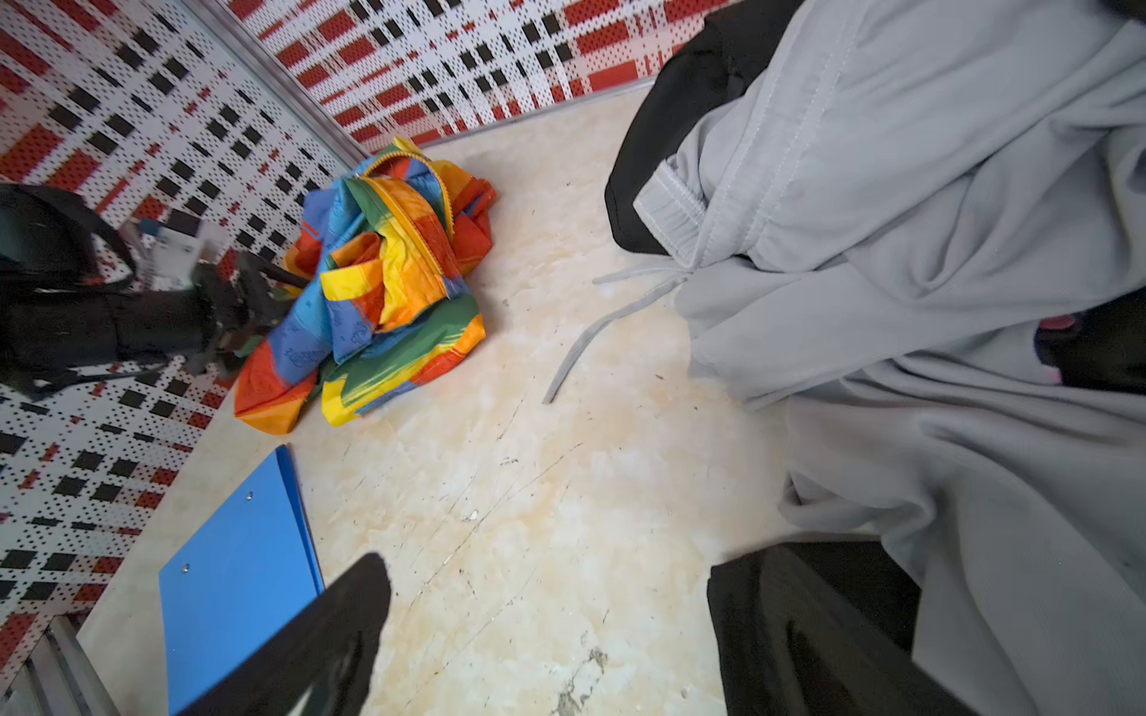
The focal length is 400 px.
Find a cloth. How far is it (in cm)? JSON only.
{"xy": [396, 230], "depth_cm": 35.5}
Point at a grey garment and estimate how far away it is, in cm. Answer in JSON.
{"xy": [988, 466], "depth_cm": 12.9}
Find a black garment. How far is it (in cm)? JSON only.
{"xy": [714, 68], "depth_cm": 31.4}
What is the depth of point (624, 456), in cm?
27.3
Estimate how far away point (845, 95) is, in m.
0.186
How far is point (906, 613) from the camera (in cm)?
17.5
